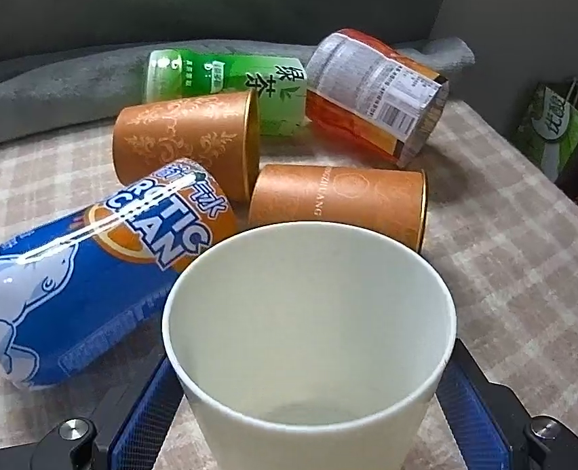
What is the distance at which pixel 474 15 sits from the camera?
44.1cm

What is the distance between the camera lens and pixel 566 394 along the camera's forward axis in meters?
0.192

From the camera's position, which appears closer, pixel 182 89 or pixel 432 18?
pixel 182 89

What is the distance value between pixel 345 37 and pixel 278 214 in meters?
0.168

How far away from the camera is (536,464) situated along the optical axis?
0.205 ft

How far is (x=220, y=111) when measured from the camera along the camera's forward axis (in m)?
0.222

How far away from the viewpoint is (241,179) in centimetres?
22.5

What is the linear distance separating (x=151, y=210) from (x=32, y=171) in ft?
0.536

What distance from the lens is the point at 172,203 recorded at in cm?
17.4

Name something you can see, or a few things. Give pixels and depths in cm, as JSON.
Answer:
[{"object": "green tea bottle", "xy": [229, 83], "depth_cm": 27.4}, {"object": "white paper cup", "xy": [311, 367], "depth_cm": 15.1}, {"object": "blue Arctic Ocean bottle", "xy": [87, 278], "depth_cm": 14.8}, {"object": "orange-labelled bottle", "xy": [380, 96], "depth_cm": 27.2}]

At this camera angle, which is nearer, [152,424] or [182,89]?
[152,424]

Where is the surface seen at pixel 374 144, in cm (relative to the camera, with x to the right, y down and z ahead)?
(6.1, -6.6, 29.3)

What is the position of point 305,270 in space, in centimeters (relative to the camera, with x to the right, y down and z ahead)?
(0.5, 1.1, 13.4)

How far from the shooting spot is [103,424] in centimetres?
7.6

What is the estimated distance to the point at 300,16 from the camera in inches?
14.50

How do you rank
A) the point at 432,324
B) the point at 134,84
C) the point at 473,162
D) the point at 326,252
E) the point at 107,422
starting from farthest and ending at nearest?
the point at 473,162 → the point at 134,84 → the point at 326,252 → the point at 432,324 → the point at 107,422

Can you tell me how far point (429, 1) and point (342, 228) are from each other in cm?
41.1

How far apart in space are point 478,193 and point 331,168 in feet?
0.550
